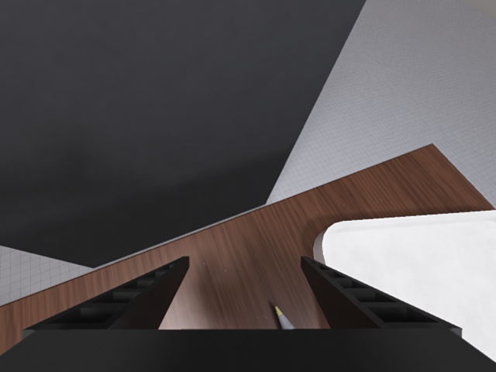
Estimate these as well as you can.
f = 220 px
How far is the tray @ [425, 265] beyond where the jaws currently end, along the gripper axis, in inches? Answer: about 4.6 inches
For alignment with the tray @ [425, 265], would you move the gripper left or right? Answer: right
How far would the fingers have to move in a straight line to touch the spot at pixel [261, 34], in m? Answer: about 0.407 metres
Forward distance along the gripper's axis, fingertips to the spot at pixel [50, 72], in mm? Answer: about 168 millimetres
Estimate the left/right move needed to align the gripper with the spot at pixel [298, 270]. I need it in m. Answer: right 0.063 metres
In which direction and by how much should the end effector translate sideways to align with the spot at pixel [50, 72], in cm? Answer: left 28.0 centimetres
